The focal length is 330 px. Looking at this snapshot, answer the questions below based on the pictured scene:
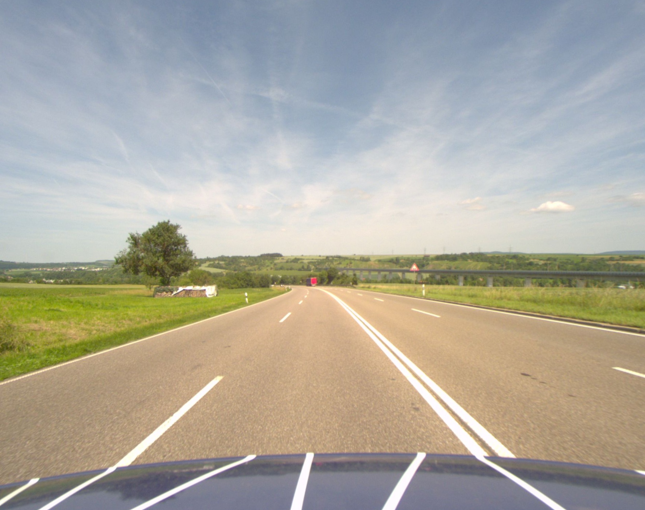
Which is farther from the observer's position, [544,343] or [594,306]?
[594,306]

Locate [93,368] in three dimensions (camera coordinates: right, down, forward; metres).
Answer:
(-4.95, 2.44, 6.70)

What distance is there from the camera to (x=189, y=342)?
9647 mm

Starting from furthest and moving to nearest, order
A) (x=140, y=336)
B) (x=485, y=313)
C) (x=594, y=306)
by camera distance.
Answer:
(x=485, y=313), (x=594, y=306), (x=140, y=336)

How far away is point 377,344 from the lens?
27.8ft

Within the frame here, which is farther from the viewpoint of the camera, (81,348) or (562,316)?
(562,316)

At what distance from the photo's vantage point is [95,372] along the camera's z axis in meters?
6.39

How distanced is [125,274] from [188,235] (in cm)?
1101

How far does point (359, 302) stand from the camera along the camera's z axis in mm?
25297

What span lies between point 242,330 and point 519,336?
8.87 metres

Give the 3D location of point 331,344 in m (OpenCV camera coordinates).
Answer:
(0.21, 2.40, 8.63)

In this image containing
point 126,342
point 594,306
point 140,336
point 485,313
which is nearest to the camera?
point 126,342

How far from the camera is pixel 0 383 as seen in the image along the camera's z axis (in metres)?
5.52

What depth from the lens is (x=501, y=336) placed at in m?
9.21

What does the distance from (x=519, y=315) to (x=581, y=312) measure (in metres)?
1.97

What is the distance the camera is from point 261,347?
8.45 meters

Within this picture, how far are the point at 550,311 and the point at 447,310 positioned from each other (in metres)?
4.55

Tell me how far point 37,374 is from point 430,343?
8.86 meters

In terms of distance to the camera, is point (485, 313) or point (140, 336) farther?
point (485, 313)

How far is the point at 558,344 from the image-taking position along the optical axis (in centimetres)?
803

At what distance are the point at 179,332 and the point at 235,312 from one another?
8437 millimetres

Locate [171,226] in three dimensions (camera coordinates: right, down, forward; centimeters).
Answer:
(-2243, -402, 4848)

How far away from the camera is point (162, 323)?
1431cm
